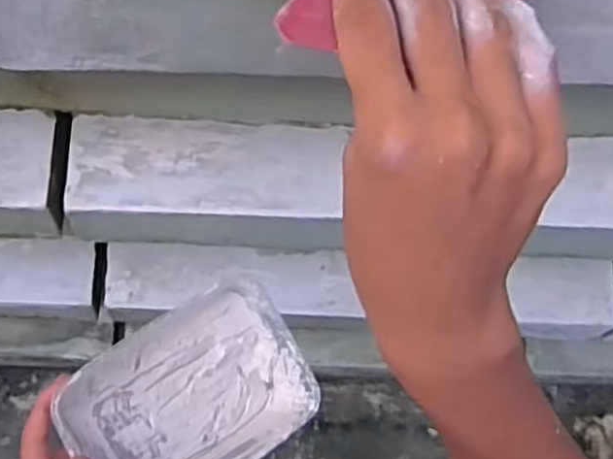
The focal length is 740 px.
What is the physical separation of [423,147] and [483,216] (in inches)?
1.50

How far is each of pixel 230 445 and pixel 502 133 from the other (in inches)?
13.09

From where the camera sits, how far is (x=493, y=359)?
1.004ft

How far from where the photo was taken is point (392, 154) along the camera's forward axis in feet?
0.831

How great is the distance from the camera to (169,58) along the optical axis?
38.9cm

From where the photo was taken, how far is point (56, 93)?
58.6 centimetres

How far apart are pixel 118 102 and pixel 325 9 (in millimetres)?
358

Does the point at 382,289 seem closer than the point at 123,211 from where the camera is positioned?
Yes

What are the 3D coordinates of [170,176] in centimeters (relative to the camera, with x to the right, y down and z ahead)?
(-11.4, -4.4, 60.6)

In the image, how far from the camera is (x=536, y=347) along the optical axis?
3.817 feet

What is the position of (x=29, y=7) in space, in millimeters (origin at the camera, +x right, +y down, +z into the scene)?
(-133, -106, 346)

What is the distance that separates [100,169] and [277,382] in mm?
229

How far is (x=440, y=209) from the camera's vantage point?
10.53 inches

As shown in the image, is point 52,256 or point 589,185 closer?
point 589,185

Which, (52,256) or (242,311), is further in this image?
(52,256)

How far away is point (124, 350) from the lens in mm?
491

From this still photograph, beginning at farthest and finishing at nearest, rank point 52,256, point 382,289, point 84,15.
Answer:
point 52,256
point 84,15
point 382,289

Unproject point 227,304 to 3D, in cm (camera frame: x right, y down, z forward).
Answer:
(-5.7, 5.4, 52.4)

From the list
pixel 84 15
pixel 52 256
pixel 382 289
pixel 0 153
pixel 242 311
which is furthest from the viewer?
pixel 52 256

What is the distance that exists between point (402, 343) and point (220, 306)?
0.240m

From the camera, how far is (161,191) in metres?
0.601

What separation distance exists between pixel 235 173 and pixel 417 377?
334 millimetres

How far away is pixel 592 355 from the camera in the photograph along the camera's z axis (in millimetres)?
1195
